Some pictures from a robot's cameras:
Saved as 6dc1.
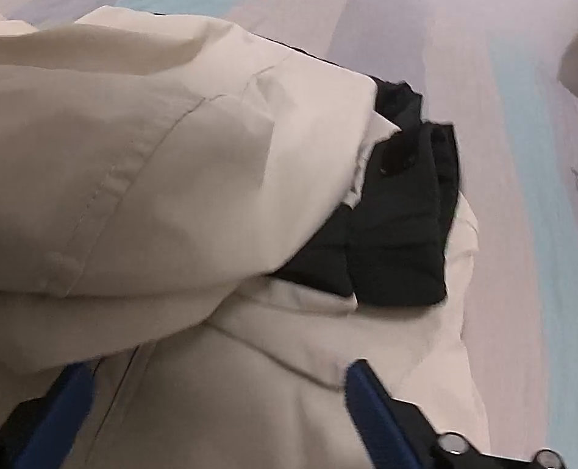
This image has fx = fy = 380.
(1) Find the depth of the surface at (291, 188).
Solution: 18.4 cm
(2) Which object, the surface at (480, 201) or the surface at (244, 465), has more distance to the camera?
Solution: the surface at (480, 201)
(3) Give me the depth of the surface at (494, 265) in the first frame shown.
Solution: 31.6 cm
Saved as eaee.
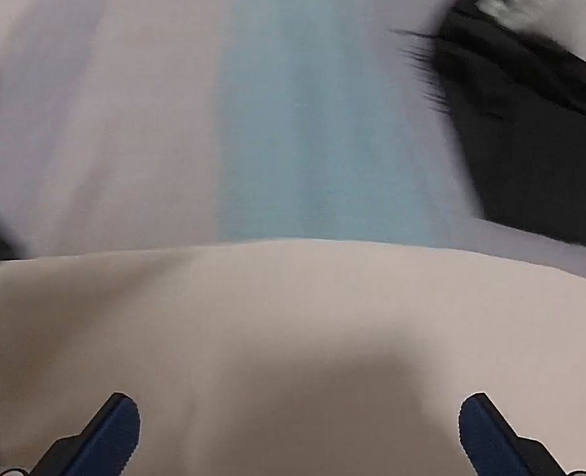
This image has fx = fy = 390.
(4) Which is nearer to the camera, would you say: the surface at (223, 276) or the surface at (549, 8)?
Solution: the surface at (223, 276)
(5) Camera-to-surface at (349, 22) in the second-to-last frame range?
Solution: 51.6 cm
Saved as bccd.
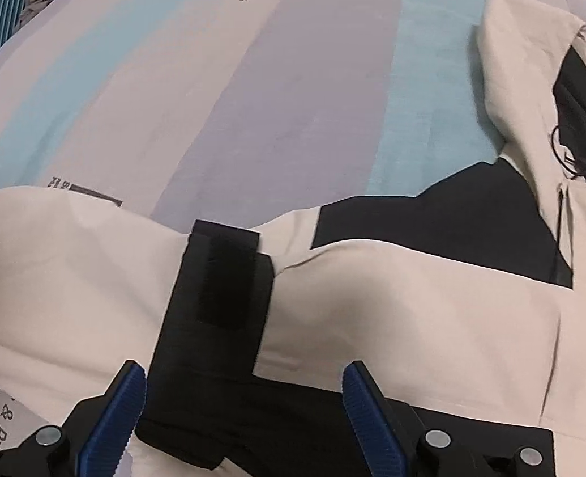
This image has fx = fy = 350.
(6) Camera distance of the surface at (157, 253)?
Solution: 18.9 cm
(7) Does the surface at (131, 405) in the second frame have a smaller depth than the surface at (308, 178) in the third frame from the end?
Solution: yes
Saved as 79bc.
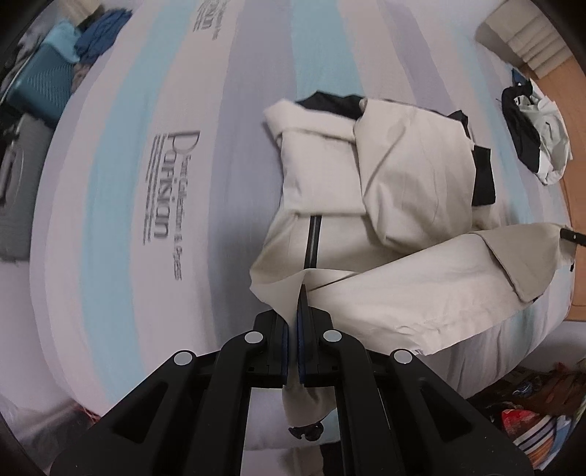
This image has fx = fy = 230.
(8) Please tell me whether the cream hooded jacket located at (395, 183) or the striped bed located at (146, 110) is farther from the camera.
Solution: the striped bed
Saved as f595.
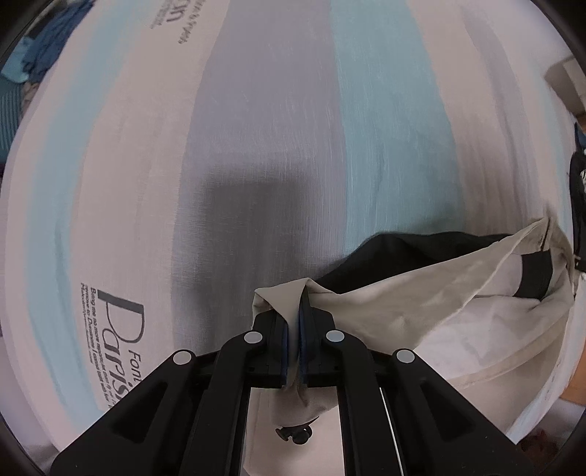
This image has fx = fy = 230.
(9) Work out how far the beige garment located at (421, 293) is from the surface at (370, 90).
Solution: 21.2 cm
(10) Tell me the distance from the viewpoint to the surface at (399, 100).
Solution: 19.9 cm
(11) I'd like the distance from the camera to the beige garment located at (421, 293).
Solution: 12.6 cm
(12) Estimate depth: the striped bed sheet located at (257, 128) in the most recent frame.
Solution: 19.1 cm
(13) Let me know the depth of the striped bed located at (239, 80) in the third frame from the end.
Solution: 30.9 cm
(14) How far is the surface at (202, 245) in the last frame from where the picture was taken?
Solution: 18.5 cm
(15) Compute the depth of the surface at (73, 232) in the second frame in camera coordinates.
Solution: 23.2 cm
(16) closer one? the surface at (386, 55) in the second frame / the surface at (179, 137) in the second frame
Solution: the surface at (179, 137) in the second frame
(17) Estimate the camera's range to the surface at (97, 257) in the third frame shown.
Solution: 19.5 cm
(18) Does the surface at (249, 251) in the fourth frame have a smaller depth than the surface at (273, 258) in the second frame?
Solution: no
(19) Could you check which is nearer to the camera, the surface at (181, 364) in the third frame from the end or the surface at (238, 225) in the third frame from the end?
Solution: the surface at (181, 364) in the third frame from the end
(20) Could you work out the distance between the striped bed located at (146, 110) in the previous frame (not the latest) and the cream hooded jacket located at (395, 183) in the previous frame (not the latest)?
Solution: 50.3 cm
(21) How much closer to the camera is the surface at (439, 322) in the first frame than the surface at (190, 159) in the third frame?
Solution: 5.8 cm
